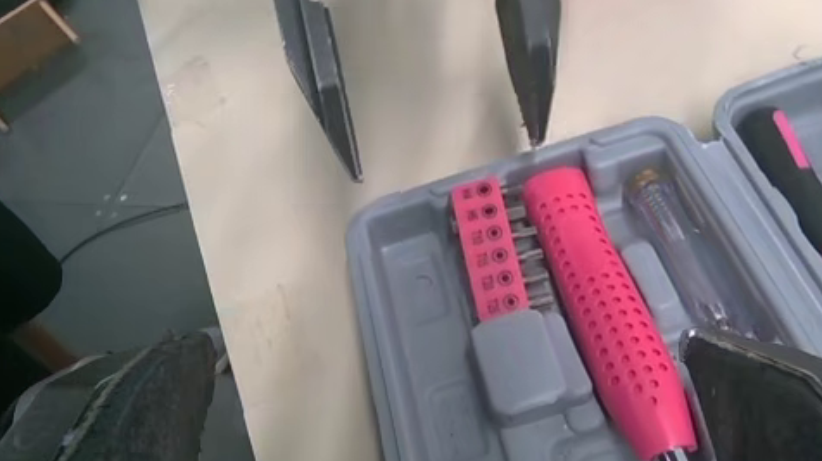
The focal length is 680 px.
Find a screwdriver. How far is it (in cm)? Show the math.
Location: (617, 337)
Edges: (626, 438), (687, 409)
Size in pixels = √((687 − 626)² + (438 − 409)²) = 68 px
Actual size ≈ 1.8 cm
Distance from the camera = focal length × actual size / size in pixels = 680 × 1.8 / 68 = 18.0 cm
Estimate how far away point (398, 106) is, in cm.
30.6
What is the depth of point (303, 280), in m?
0.269
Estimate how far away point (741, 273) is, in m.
0.194
